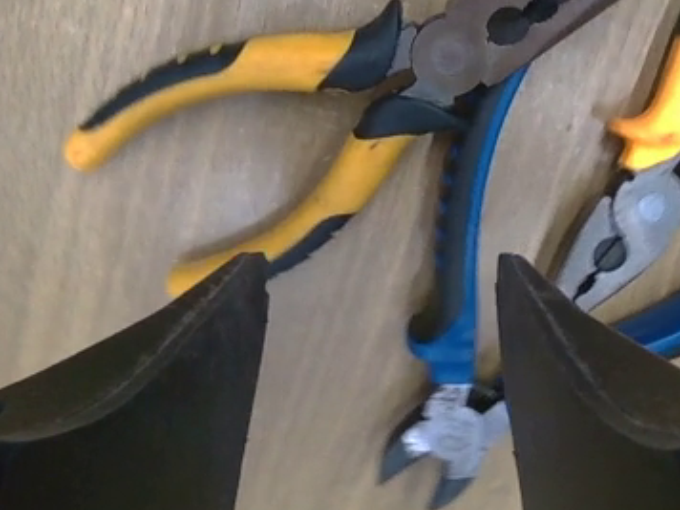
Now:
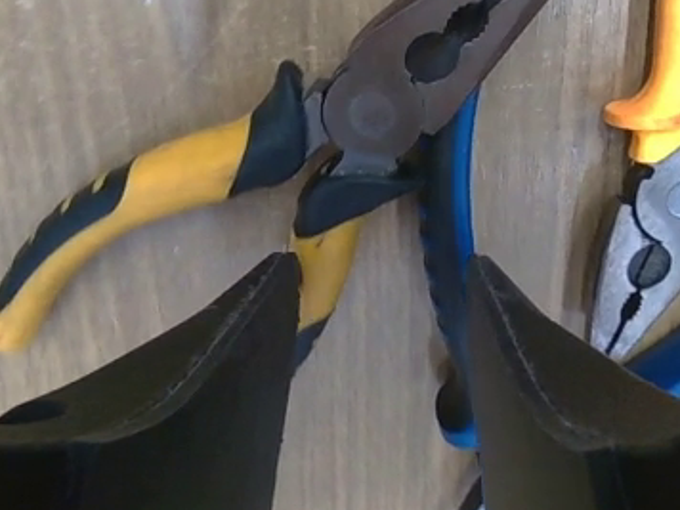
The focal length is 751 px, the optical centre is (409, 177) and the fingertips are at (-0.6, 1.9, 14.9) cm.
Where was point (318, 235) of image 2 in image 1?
[374, 139]
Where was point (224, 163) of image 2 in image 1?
[325, 59]
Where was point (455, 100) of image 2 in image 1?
[513, 65]
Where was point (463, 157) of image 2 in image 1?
[500, 116]
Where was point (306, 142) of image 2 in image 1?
[391, 63]
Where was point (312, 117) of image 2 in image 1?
[403, 45]
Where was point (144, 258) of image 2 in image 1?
[212, 131]
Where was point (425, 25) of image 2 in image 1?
[511, 0]
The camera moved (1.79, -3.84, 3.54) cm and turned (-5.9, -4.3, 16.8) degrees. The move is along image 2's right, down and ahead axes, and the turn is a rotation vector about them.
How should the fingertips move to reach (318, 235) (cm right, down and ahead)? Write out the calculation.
Same point in image 1: (374, 139)
Lens distortion: small
Without the rotation = (374, 139) rotated by (5.9, 4.3, -16.8) degrees = (409, 66)
Disparity in y = 66 - 235 = -169 px
Pixels from centre = 66 - 177 = -111 px
Depth = (focal length × move down - pixels from centre × move ahead) / disparity = (751 × (-3.84) - (-111) × 3.54) / (-169) = (-2883.84 - (-392.94)) / (-169) = -2490.9 / (-169) = 14.7 cm
Right of the camera = (x - centre x) × depth / focal length = (318 - 409) × 14.7 / 751 = -1.8 cm
Down from the camera = (y - centre y) × depth / focal length = (235 - 177) × 14.7 / 751 = 1.1 cm
From the fingertips = (right, down, depth) - fingertips = (-1.8, 1.1, 14.7) - (-0.6, 1.9, 14.9) = (-1.2, -0.8, -0.2) cm
Is that point where the fingertips would close? yes
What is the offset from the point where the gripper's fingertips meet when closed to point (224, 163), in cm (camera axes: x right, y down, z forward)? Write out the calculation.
Same point in image 1: (325, 59)
Lens distortion: small
Without the rotation = (325, 59) rotated by (5.9, 4.3, -16.8) degrees = (338, 2)
Disparity in y = 2 - 163 = -161 px
Pixels from centre = 2 - 177 = -175 px
Depth = (focal length × move down - pixels from centre × move ahead) / disparity = (751 × (-3.84) - (-175) × 3.54) / (-161) = (-2883.84 - (-619.5)) / (-161) = -2264.34 / (-161) = 14.1 cm
Right of the camera = (x - centre x) × depth / focal length = (224 - 409) × 14.1 / 751 = -3.5 cm
Down from the camera = (y - centre y) × depth / focal length = (163 - 177) × 14.1 / 751 = -0.3 cm
From the fingertips = (right, down, depth) - fingertips = (-3.5, -0.3, 14.1) - (-0.6, 1.9, 14.9) = (-2.9, -2.2, -0.8) cm
Is that point where the fingertips would close? no
